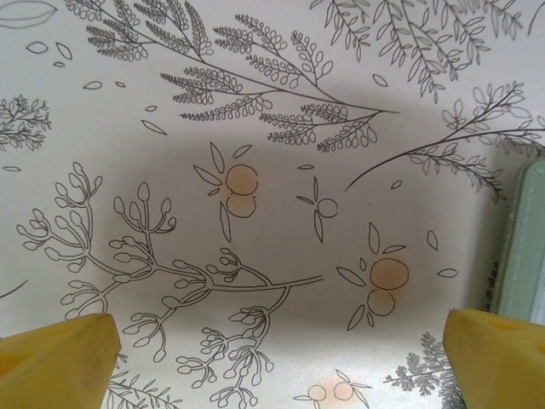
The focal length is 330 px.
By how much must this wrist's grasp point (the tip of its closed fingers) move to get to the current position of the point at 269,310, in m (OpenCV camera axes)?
(-0.004, 0.001, 0.018)

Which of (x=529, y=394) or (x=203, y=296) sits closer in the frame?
(x=529, y=394)

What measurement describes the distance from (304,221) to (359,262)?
0.023 meters

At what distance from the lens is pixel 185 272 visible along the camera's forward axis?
11.1cm

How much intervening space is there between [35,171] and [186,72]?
6.0cm

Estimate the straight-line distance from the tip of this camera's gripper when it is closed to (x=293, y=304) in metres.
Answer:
0.018

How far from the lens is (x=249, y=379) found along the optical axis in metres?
0.113

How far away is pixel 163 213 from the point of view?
0.361ft

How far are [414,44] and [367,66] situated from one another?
16 millimetres

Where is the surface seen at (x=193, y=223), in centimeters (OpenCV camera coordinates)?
(-2.7, 0.6, 11.0)

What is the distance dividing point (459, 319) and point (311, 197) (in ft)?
0.177

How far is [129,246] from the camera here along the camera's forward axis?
0.364 ft

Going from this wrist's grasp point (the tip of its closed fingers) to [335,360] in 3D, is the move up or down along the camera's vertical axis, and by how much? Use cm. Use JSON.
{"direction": "down", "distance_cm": 1.9}

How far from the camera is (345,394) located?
0.372 ft

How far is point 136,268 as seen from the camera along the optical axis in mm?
111

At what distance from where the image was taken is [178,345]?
0.113 m

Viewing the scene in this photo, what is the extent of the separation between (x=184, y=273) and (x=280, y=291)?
33mm

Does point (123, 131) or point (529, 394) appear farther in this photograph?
point (123, 131)

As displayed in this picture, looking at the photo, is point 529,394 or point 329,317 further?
point 329,317

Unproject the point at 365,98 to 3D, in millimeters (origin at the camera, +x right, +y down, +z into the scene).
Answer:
(29, -34, 106)

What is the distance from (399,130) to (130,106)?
0.288 feet

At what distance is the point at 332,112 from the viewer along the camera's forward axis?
0.351ft

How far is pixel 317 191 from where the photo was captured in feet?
0.357

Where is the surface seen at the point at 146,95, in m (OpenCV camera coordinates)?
(-0.042, -0.036, 0.107)

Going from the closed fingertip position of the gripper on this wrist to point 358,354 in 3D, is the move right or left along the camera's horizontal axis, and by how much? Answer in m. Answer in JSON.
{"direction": "right", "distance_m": 0.026}
